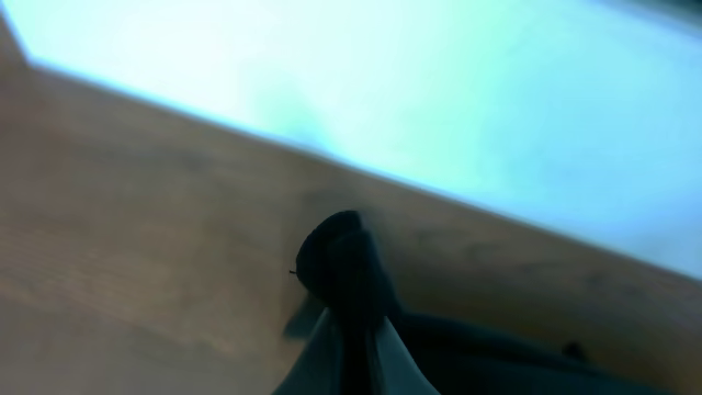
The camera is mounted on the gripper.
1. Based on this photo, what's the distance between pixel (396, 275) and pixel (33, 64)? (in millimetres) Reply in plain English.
About 709 millimetres apart.
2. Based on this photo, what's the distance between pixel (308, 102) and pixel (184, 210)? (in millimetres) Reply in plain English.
About 248 millimetres apart.
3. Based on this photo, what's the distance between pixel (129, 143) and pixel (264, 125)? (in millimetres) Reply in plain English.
About 216 millimetres apart.
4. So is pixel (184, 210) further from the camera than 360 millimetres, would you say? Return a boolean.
True
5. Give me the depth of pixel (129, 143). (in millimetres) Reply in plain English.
That's 572 millimetres.
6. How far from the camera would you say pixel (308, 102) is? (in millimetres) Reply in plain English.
Roughly 551 millimetres from the viewpoint.
